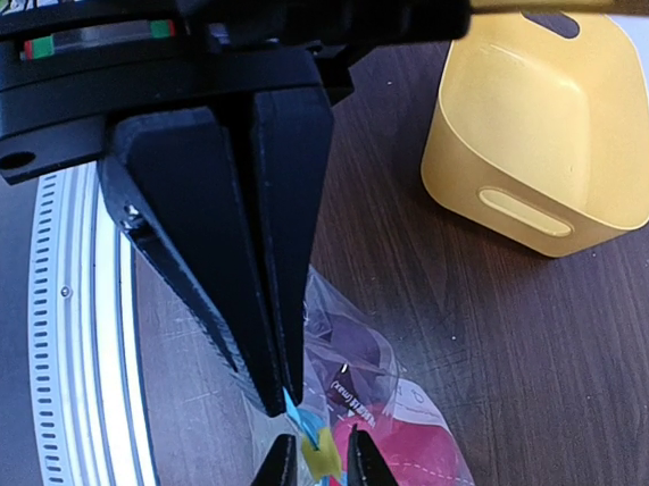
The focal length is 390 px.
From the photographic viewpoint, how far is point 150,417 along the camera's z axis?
0.285 meters

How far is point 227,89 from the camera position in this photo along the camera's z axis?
0.221 ft

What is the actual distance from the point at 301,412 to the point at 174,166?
0.225 feet

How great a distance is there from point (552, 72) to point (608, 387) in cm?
39.0

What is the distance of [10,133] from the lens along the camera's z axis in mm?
46

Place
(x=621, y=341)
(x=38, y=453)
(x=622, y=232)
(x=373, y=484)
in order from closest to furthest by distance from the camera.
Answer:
(x=373, y=484) → (x=622, y=232) → (x=38, y=453) → (x=621, y=341)

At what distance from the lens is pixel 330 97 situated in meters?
0.114

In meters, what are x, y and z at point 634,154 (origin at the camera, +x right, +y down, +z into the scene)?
(0.296, -0.083, 0.278)

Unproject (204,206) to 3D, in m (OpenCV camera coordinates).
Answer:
(-0.022, -0.007, 0.068)

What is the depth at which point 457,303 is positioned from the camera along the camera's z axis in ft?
1.066

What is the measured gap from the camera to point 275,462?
0.075 m

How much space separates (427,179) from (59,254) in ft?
1.207

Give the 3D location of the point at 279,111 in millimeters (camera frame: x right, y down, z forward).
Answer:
(-9, -26, 74)

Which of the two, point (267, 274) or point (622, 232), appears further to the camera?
point (622, 232)

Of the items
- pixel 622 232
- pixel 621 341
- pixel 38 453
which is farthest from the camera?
pixel 621 341

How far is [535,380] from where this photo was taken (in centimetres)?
30.1

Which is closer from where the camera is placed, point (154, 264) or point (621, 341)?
point (154, 264)

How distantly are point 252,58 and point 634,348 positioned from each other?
0.447m

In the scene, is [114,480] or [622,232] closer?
[622,232]

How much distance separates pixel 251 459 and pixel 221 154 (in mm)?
289

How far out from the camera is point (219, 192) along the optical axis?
0.228 feet

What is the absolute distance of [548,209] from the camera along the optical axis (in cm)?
24.7

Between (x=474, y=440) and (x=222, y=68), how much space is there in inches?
13.09
